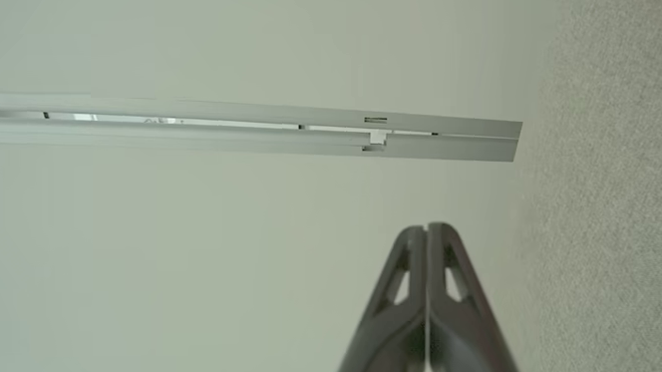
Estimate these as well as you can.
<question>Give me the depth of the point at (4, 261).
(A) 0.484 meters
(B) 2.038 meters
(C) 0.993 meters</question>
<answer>C</answer>
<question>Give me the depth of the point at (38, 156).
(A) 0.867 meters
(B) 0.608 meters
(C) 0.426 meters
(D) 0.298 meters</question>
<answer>A</answer>
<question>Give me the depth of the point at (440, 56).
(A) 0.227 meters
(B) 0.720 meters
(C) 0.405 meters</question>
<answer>B</answer>
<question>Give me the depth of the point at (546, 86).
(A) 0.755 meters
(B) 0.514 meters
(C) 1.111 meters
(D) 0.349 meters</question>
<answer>D</answer>
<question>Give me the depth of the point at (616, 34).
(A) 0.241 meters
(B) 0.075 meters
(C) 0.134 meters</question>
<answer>A</answer>
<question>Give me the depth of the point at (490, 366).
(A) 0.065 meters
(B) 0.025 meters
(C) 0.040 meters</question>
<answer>A</answer>
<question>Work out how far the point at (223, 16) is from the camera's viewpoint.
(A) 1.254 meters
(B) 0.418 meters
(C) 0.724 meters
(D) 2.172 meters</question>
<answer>C</answer>
